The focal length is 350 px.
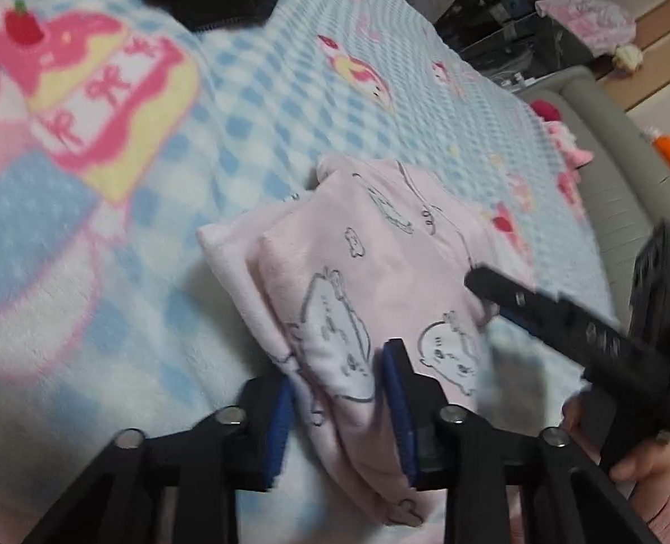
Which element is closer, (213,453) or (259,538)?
(213,453)

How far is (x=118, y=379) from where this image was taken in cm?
8.1

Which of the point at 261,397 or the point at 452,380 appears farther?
the point at 452,380

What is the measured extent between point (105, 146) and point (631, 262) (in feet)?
3.816

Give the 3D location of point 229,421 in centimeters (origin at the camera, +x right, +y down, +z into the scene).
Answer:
(-2.6, 3.7, 7.8)

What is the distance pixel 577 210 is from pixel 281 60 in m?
0.926

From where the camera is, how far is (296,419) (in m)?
0.116

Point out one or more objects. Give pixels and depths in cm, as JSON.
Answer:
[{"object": "checked blanket", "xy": [247, 113], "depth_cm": 17.6}, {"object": "folded pink garment", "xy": [376, 270], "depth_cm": 13.4}]

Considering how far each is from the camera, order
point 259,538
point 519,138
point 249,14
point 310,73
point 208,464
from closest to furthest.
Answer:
point 208,464
point 259,538
point 249,14
point 310,73
point 519,138

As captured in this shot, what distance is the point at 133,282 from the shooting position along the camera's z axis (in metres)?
0.096

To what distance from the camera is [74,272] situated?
0.248 ft

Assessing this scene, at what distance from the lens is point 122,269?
0.305 ft

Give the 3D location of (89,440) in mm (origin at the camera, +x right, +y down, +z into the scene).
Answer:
(-66, 46, 67)

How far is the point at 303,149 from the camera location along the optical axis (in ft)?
0.654

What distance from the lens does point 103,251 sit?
0.087m

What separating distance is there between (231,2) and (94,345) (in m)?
0.244

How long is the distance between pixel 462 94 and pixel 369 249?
35.57 inches

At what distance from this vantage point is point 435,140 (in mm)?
432
